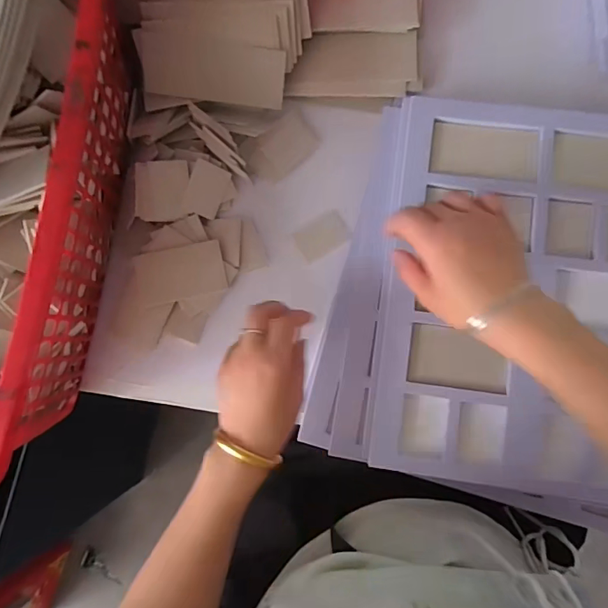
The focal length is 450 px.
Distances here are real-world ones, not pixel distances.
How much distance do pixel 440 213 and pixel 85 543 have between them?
1.361m

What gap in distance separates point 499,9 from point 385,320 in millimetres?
364

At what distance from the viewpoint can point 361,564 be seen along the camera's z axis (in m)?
0.348

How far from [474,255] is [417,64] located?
0.872 ft

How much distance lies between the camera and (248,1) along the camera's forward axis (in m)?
0.422

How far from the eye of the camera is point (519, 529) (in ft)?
1.417

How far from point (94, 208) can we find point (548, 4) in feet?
1.654

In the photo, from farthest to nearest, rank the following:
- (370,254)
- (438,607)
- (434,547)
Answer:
(370,254), (434,547), (438,607)

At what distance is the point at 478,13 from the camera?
49.1cm

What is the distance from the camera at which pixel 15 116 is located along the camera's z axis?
1.162 ft

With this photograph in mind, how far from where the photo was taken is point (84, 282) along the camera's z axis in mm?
424

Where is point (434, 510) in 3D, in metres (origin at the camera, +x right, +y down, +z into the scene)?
(0.116, 0.182, 0.401)

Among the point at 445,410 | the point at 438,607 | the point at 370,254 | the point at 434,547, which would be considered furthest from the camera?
the point at 370,254

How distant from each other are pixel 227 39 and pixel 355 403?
371 millimetres

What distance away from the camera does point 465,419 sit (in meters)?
0.406

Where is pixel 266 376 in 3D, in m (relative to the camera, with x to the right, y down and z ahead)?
(-0.030, 0.059, 0.364)

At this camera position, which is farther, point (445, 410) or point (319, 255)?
point (319, 255)

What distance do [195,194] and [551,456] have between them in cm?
41.9

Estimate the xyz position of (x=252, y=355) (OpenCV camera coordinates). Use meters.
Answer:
(-0.043, 0.042, 0.373)

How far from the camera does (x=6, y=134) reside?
34.8 centimetres

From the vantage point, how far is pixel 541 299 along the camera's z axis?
0.314 m

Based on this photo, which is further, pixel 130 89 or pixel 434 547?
pixel 130 89

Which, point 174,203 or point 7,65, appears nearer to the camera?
point 7,65
